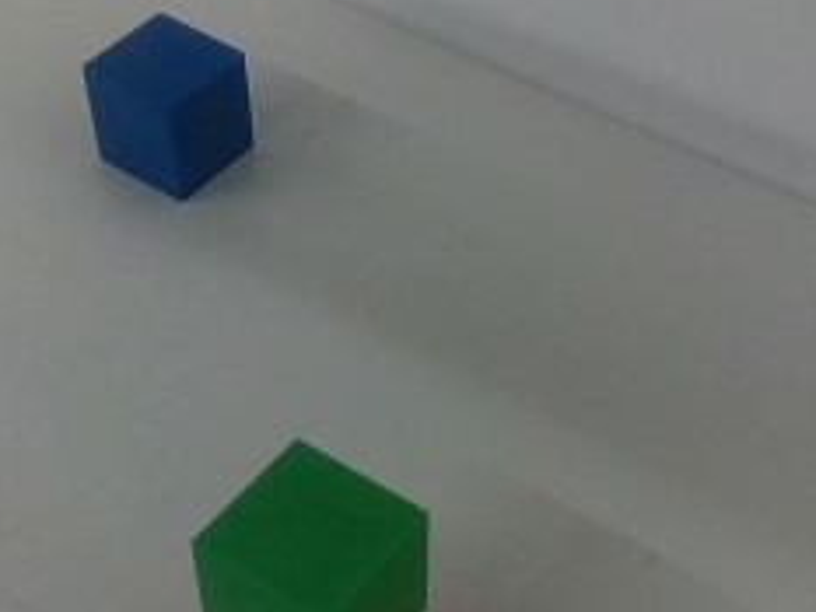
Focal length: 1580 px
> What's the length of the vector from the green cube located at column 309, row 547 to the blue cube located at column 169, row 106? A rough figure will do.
11in
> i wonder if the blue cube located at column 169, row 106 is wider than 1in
Yes
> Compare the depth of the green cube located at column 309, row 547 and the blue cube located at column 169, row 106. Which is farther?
The blue cube
